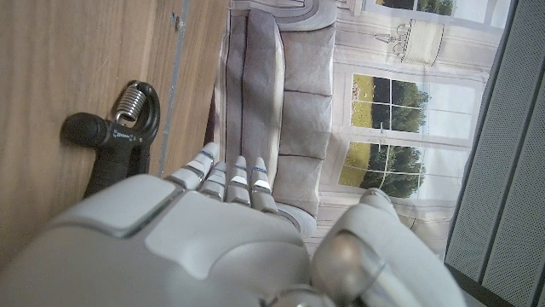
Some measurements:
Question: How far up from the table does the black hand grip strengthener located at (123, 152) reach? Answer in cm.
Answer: 2.3

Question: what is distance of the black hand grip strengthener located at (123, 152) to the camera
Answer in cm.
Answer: 17.7

